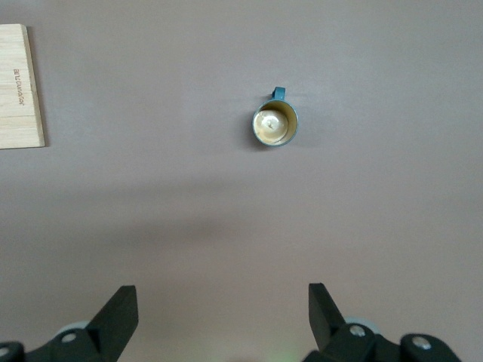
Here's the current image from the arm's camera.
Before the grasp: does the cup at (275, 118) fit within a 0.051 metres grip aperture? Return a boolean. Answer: False
